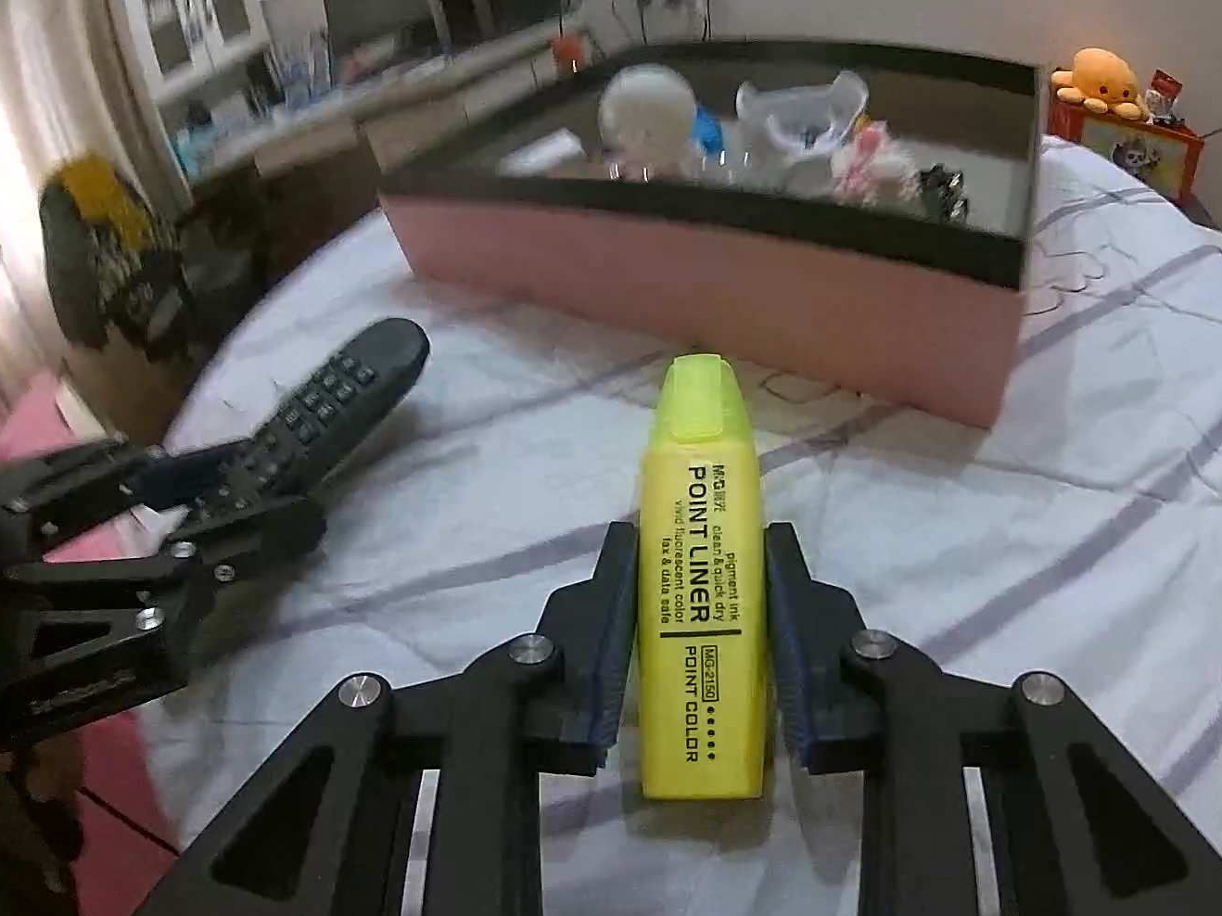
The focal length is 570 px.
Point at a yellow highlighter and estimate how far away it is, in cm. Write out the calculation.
Location: (704, 598)
Edges: (638, 576), (765, 576)
Span in pixels = 765 - 638 = 127 px
Real span ≈ 2.1 cm
Depth = focal length · real span / span in pixels = 570 · 2.1 / 127 = 9.4 cm
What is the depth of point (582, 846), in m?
0.08
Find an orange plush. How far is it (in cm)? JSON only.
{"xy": [1102, 79], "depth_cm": 74.7}
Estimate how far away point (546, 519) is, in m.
0.15
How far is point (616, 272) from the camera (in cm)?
18.7
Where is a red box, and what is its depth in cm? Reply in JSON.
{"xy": [1139, 144], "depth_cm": 78.2}
